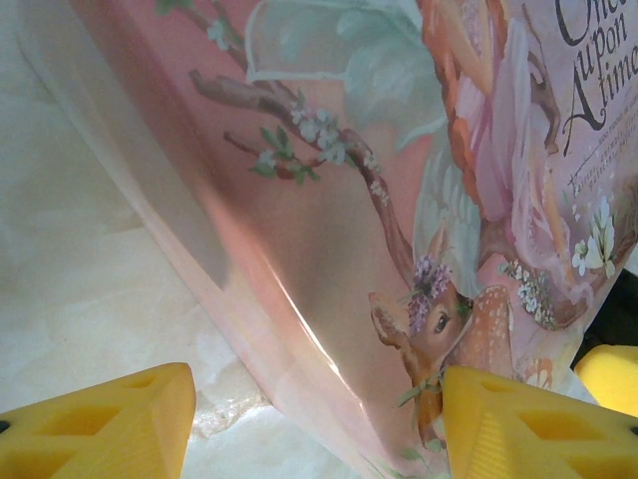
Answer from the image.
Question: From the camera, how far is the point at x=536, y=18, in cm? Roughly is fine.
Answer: 11 cm

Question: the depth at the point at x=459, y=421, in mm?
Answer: 82 mm

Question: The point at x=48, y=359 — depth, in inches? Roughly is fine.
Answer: 5 in

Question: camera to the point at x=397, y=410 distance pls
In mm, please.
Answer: 85 mm

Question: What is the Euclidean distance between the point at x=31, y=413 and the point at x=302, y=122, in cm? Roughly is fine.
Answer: 7 cm

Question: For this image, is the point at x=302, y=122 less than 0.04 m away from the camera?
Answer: No

